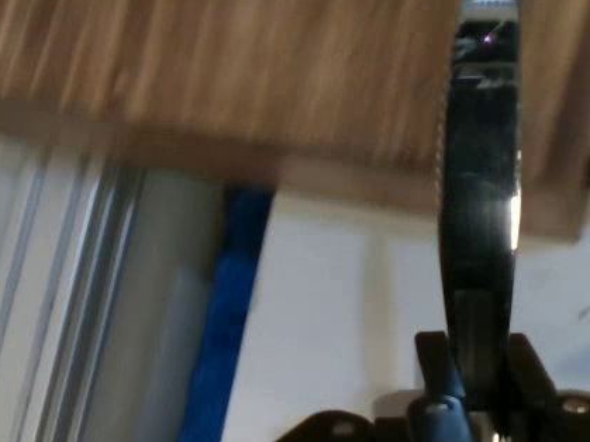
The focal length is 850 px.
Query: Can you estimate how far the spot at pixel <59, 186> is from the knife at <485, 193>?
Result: 47.3 cm
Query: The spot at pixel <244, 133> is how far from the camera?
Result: 39.1 cm
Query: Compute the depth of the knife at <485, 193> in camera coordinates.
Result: 14.1 cm
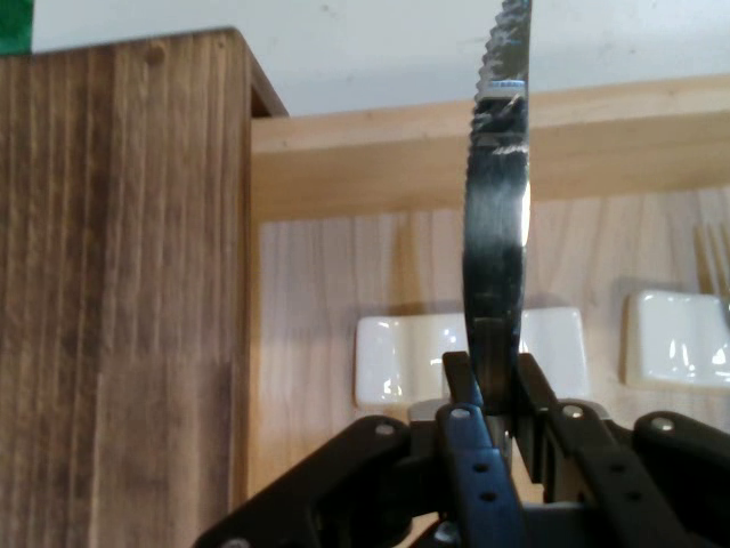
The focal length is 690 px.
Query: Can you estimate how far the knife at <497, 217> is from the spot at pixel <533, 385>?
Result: 4.0 cm
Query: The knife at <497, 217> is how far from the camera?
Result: 14.7 cm
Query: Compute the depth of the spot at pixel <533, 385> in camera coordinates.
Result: 15.7 cm
